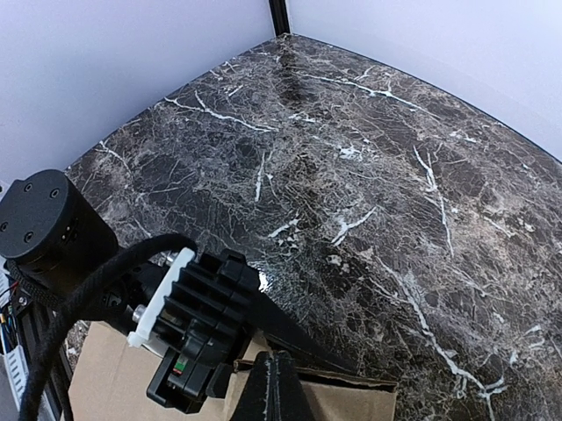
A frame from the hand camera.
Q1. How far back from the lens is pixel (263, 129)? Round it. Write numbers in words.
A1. Forty-five centimetres

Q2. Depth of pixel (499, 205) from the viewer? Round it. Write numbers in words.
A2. Thirty-one centimetres

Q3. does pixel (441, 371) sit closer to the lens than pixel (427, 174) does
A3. Yes

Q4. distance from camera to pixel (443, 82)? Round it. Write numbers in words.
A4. Forty-six centimetres

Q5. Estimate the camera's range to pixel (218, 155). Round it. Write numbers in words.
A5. Forty-three centimetres

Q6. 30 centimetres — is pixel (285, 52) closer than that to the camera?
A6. No

